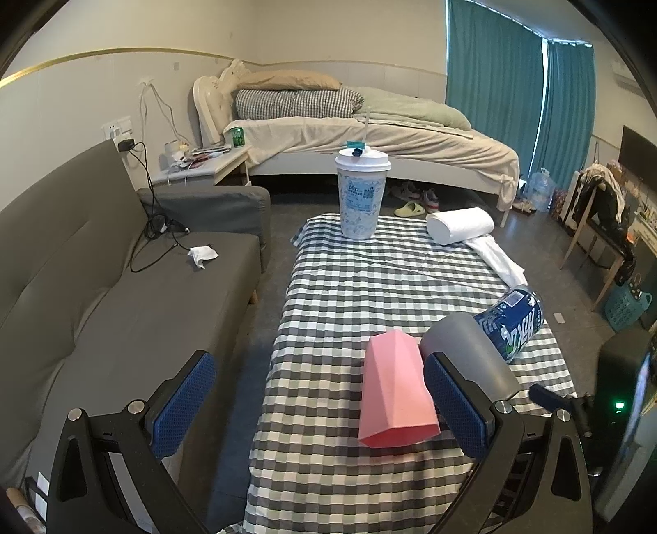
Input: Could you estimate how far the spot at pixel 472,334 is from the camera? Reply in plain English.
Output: Seen from the camera, the spot at pixel 472,334 lies at a depth of 198 mm.
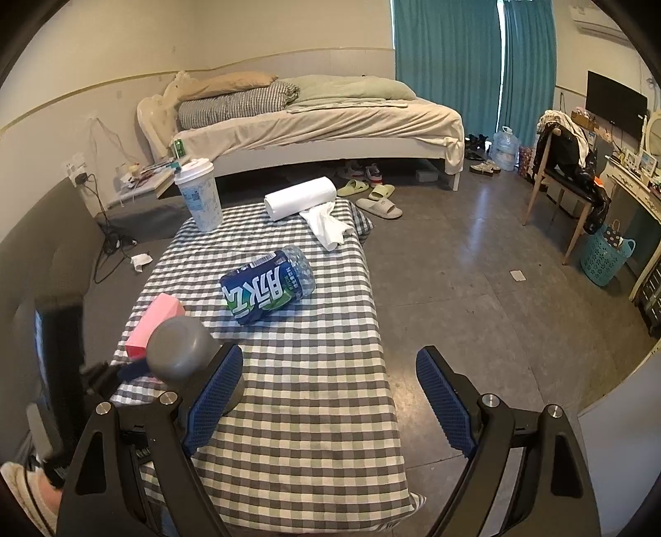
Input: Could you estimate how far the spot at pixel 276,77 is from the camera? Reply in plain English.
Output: Seen from the camera, the spot at pixel 276,77 lies at a depth of 1455 mm.
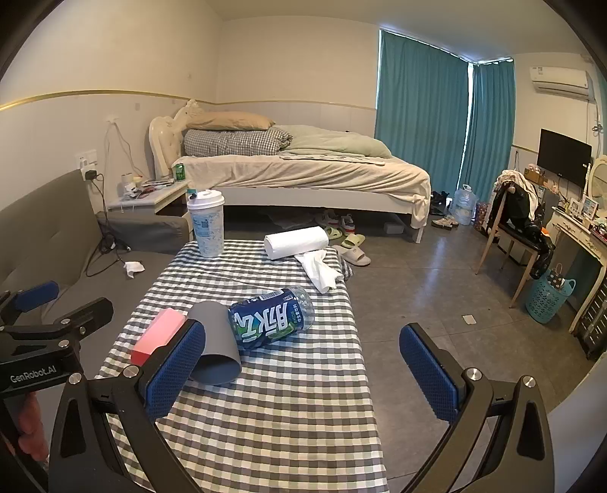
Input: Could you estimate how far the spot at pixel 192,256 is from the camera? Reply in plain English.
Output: Seen from the camera, the spot at pixel 192,256 lies at a depth of 520 mm.
